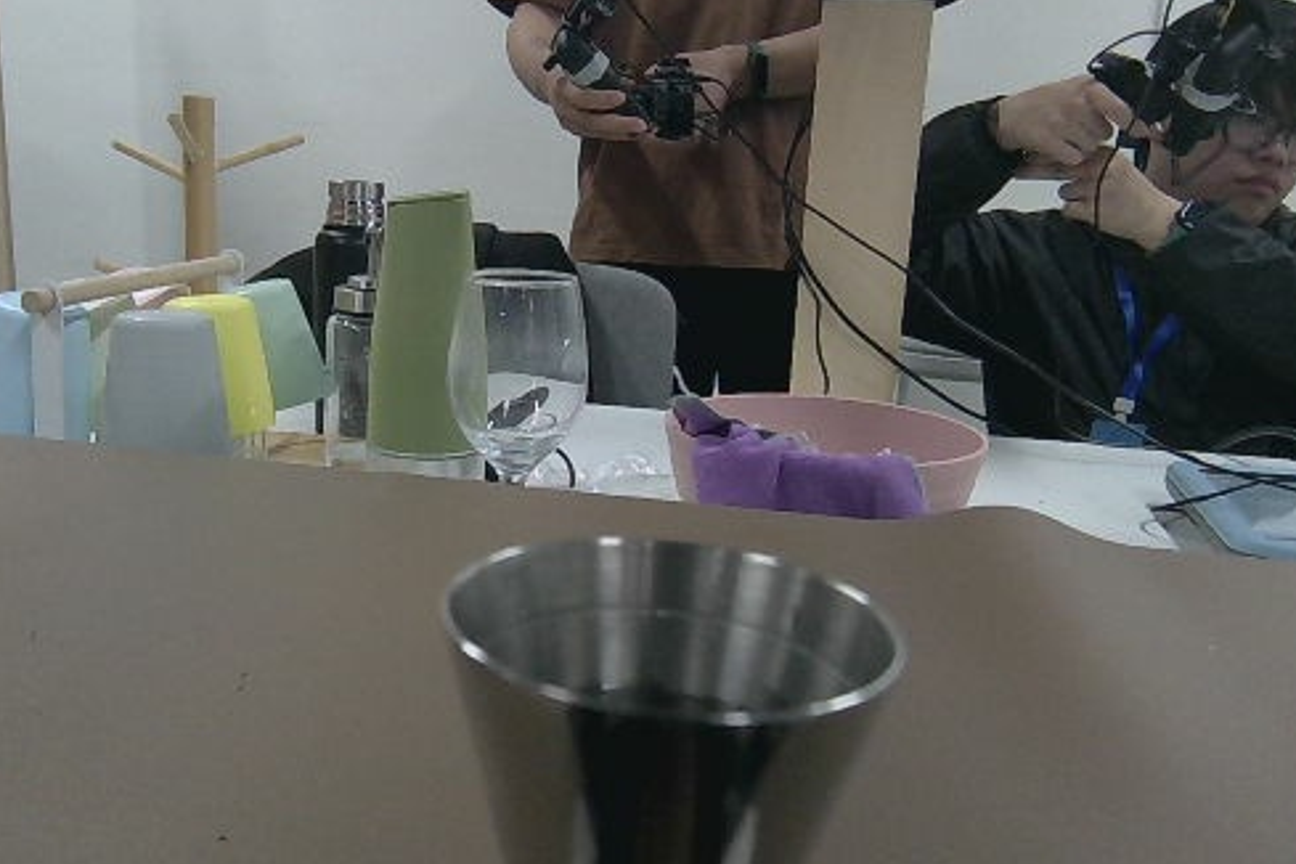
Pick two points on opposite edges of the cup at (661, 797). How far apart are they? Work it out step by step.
Actual size ≈ 3.9 cm
Edge pixels: (499, 837), (855, 750)
Apparent size = √((855 − 499)² + (837 − 750)²) = 366 px
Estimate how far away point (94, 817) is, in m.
0.297
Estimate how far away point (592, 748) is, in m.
0.113
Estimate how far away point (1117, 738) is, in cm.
35.5
